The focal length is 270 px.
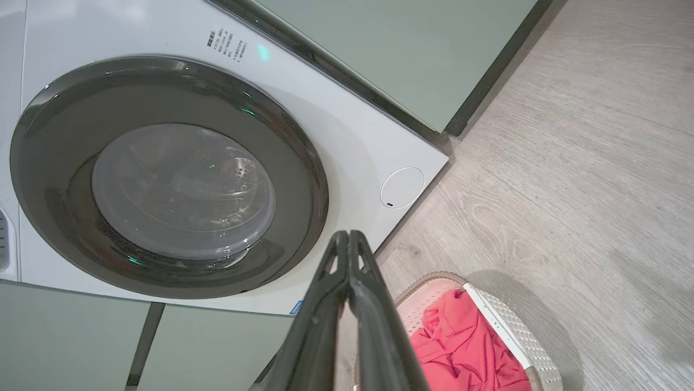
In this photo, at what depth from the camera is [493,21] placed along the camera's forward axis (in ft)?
1.585

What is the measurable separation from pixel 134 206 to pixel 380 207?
1.617 feet

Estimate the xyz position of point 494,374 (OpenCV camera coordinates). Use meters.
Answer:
(0.216, 0.260, 0.375)

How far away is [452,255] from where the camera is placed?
0.556 meters

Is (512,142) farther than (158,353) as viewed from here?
No

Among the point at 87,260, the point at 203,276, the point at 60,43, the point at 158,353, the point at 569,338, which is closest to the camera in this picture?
the point at 60,43

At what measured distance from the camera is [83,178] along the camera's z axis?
0.408 metres

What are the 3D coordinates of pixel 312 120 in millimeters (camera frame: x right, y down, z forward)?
(-57, -129, 467)

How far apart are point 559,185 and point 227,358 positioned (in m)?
0.972

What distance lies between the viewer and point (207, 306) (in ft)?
2.133

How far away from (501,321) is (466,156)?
1.282ft

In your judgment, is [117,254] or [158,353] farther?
[158,353]

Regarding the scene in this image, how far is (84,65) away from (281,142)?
0.272 m

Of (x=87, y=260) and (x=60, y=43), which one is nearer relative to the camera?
(x=60, y=43)

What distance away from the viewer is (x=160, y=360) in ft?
2.405

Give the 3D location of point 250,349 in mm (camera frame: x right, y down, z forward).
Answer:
(-296, 488, 828)

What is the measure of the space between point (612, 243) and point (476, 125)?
350 mm

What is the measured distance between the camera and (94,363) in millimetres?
658

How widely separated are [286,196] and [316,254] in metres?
0.205

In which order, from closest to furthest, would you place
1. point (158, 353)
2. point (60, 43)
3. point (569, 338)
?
point (60, 43)
point (569, 338)
point (158, 353)

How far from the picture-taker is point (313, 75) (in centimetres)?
43.1

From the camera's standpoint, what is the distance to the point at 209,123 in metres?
0.403

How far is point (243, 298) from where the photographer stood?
67.1 centimetres
